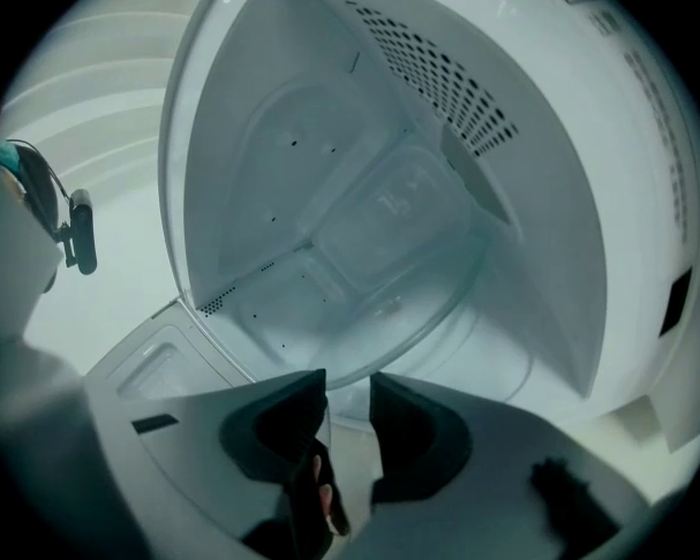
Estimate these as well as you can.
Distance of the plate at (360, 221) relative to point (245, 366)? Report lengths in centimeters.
27.7 cm
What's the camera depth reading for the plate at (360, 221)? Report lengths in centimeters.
28.7 cm
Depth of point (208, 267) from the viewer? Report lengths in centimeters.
12.9 cm
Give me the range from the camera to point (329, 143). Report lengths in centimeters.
14.4 cm
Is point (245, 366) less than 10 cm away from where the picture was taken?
Nope
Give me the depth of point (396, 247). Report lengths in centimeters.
28.3 cm
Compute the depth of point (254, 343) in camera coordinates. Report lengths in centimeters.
21.0 cm
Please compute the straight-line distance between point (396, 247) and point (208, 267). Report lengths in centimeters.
25.8 cm
